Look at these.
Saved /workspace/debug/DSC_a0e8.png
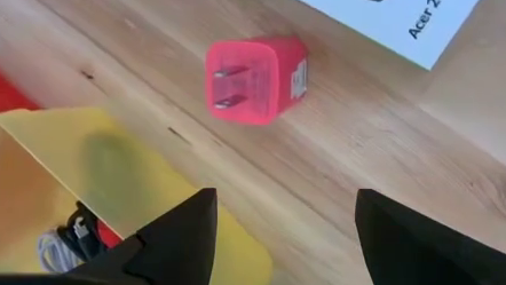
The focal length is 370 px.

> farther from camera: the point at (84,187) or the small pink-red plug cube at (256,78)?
the point at (84,187)
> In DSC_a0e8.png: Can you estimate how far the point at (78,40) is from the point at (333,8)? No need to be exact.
7 inches
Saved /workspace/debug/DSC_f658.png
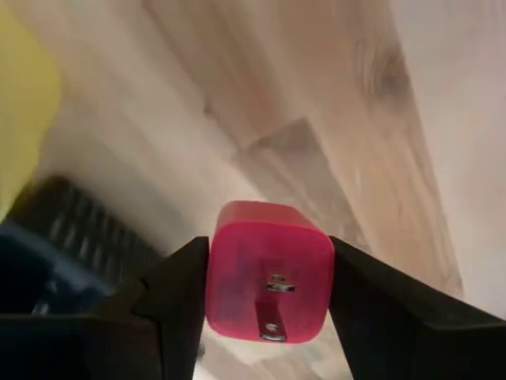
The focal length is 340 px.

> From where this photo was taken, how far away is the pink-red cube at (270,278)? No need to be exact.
4 inches
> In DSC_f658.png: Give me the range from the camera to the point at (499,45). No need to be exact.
5 inches
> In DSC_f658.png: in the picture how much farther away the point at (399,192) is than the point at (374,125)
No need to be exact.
1 inch
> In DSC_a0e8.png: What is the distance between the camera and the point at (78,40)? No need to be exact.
9 inches
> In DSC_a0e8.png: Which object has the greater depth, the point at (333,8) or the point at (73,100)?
the point at (73,100)
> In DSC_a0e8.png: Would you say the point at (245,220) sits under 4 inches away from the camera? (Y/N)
N
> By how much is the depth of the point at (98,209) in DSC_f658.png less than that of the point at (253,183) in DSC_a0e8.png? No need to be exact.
2 inches
